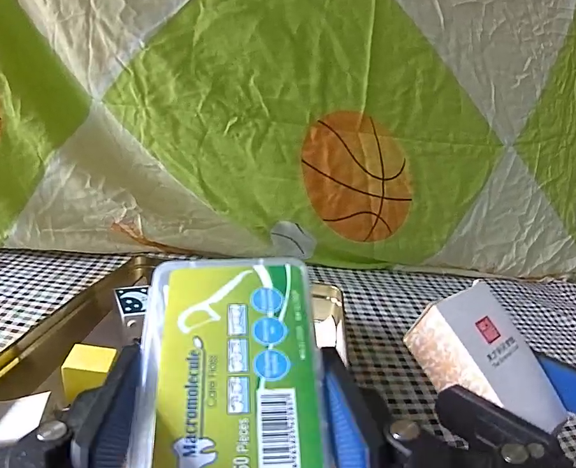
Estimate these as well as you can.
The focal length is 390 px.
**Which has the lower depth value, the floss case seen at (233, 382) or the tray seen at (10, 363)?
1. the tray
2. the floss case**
2

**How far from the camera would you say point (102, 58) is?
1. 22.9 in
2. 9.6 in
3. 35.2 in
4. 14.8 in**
4

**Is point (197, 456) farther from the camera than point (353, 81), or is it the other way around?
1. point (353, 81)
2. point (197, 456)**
1

